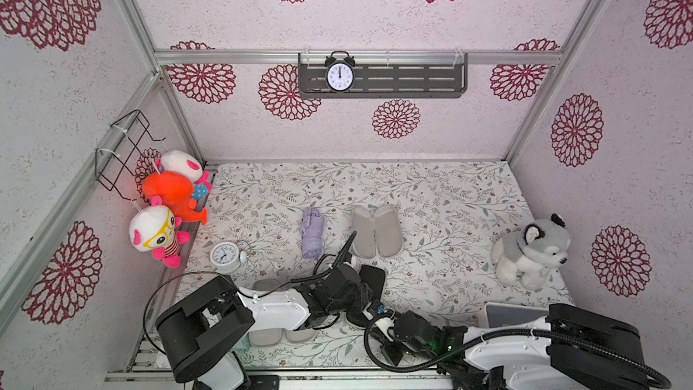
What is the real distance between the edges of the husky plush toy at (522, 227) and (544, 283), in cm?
20.3
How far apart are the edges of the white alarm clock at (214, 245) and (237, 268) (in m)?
0.101
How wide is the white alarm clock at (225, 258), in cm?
8.8
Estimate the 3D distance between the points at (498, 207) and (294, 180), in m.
0.721
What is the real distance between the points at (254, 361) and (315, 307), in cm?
29.3
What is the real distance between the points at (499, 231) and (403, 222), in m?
0.305
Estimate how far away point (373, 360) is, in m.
0.651
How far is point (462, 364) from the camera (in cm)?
60.7
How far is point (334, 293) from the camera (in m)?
0.682
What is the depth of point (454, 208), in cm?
111.0
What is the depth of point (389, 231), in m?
1.048
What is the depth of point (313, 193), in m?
1.147
